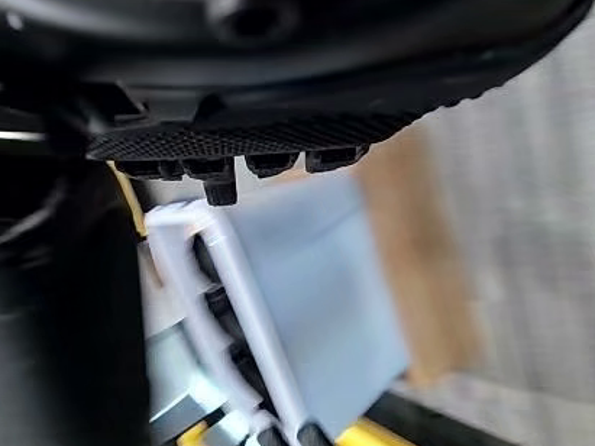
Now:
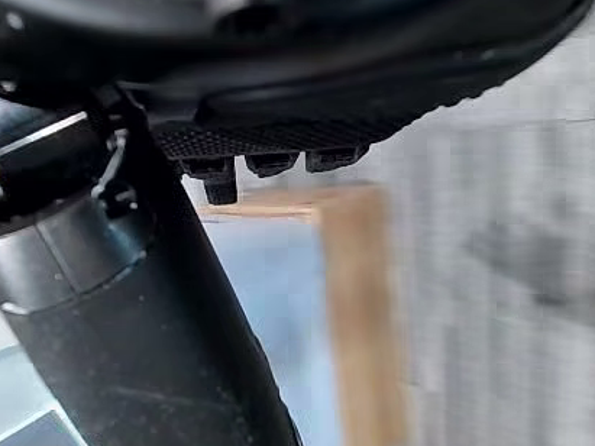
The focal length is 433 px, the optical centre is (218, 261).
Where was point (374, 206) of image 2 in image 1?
[402, 151]
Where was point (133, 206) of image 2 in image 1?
moved
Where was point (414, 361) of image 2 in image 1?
[469, 279]
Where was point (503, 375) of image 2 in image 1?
[542, 274]
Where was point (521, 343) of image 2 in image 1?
[549, 242]
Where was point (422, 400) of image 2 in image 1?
[484, 313]
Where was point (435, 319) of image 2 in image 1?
[476, 237]
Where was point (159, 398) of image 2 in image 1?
moved
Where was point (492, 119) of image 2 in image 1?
hidden
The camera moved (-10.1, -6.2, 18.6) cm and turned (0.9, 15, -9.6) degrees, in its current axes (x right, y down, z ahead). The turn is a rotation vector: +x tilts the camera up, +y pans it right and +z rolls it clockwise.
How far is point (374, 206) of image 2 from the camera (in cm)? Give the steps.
Match in image 1: (402, 151)
Lens distortion: small
Corrected for the turn = (402, 151) rotated by (-0.9, -15, 9.6) degrees = (293, 187)
Parallax in x = 293 - 374 = -81 px
Pixels from centre = 293 - 218 = 75 px
Depth = (focal length * move right - pixels from centre * move ahead) / parallax = (433 * (-10.1) - 75 * 18.6) / (-81) = (-4373.3 - 1395) / (-81) = -5768.3 / (-81) = 71.2 cm
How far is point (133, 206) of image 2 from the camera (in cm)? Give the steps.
Match in image 1: it moved, so can't triangulate
Depth by eye ≈ 5.7 cm
